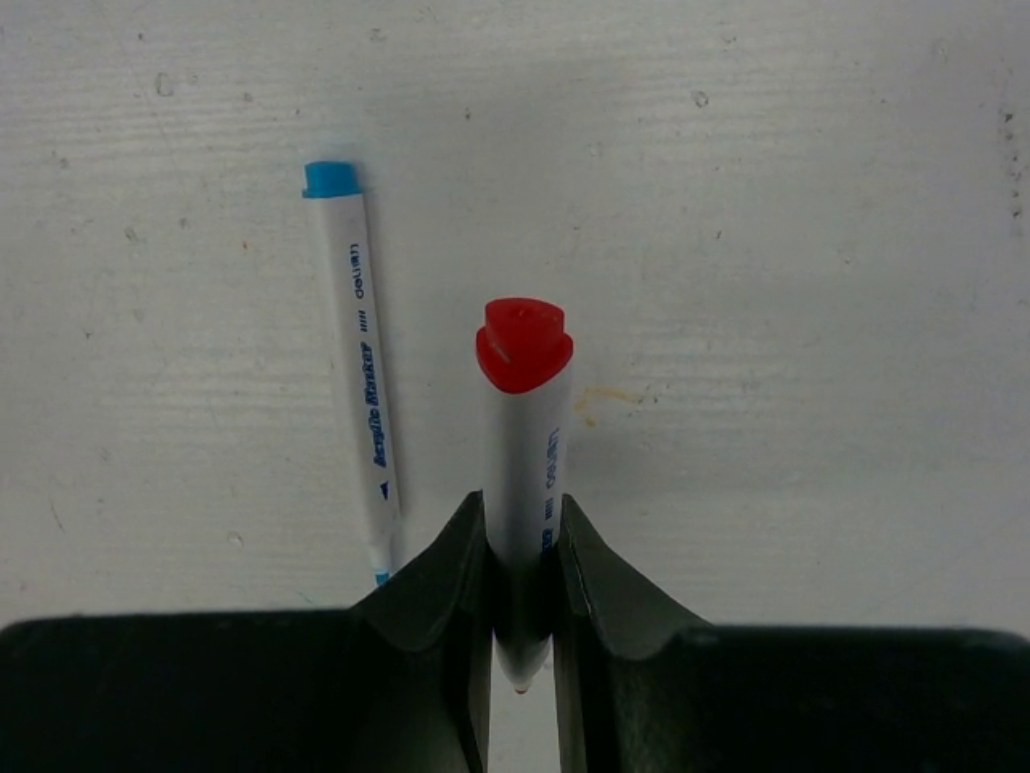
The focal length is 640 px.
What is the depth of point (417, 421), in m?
0.16
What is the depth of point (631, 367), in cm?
15.7
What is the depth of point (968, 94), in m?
0.13
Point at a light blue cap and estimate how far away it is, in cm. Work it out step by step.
Pixel: (330, 177)
Opposite edges: (306, 179), (356, 179)
Span in the image = 356 - 306 = 50 px
Actual span: about 1.0 cm
Depth = focal length * actual span / span in the image = 640 * 1.0 / 50 = 12.8 cm
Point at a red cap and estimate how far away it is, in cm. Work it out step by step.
Pixel: (523, 345)
Opposite edges: (477, 346), (572, 346)
Span in the image = 572 - 477 = 95 px
Actual span: about 1.4 cm
Depth = focal length * actual span / span in the image = 640 * 1.4 / 95 = 9.4 cm
